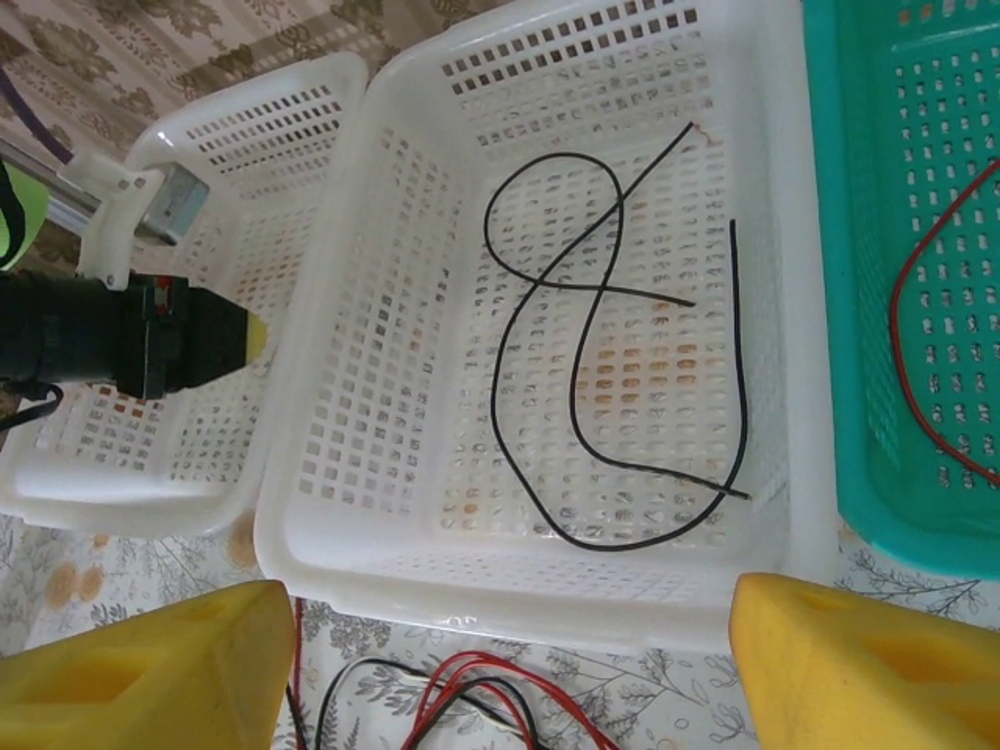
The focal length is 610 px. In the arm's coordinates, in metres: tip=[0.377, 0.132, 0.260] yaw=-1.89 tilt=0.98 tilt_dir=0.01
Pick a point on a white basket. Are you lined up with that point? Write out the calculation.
White basket: at (397, 516)
Going straight down, the gripper lands at: (686, 643)
Error right in the picture ≈ -0.177 m
Error up in the picture ≈ 0.082 m
Picture right, in the arm's axes = (cos(yaw), sin(yaw)) = (cos(-1.89), sin(-1.89)) = (-0.314, -0.949)
Picture up, in the arm's axes = (-sin(yaw), cos(yaw)) = (0.949, -0.314)
Move = error right × picture right + error up × picture up = -0.177 × (-0.314, -0.949) + 0.082 × (0.949, -0.314) = (0.133, 0.142) m
New position = tip + move = (0.377, 0.132) + (0.133, 0.142) = (0.510, 0.274) m
Distance to move = √(0.133² + 0.142²) = 0.195 m
Lined up (within 0.02 m)? 0.195 ≥ 0.02, so no
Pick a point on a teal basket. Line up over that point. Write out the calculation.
Teal basket: at (903, 74)
Going straight down, the gripper lands at: (686, 643)
Error right in the picture ≈ 0.154 m
Error up in the picture ≈ 0.304 m
Picture right, in the arm's axes = (cos(yaw), sin(yaw)) = (cos(-1.89), sin(-1.89)) = (-0.314, -0.949)
Picture up, in the arm's axes = (-sin(yaw), cos(yaw)) = (0.949, -0.314)
Move = error right × picture right + error up × picture up = 0.154 × (-0.314, -0.949) + 0.304 × (0.949, -0.314) = (0.240, -0.242) m
New position = tip + move = (0.377, 0.132) + (0.240, -0.242) = (0.617, -0.110) m
Distance to move = √(0.240² + (-0.242)²) = 0.341 m
Lined up before the move (within 0.02 m)? 0.341 ≥ 0.02, so no
